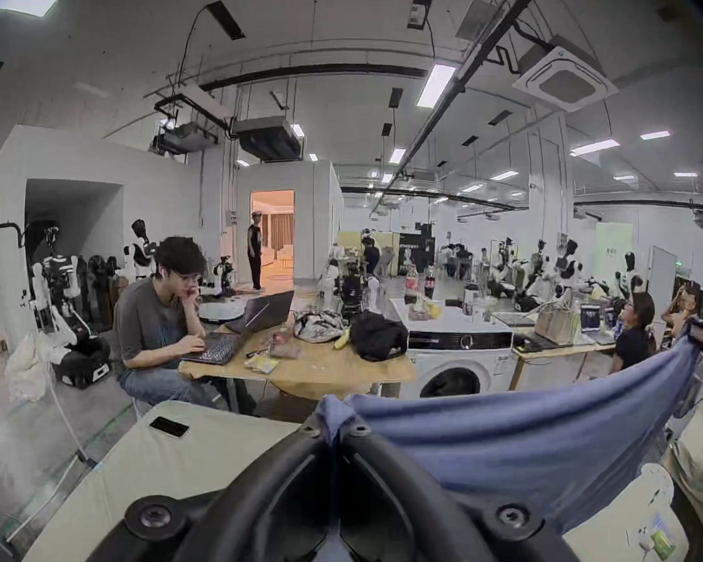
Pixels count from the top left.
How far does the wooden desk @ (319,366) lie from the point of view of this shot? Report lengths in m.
0.967
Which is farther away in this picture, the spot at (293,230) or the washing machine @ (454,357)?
spot at (293,230)
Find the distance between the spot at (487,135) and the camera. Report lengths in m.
6.594
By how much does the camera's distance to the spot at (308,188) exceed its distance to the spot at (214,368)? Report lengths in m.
4.823
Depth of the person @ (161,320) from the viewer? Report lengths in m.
0.936
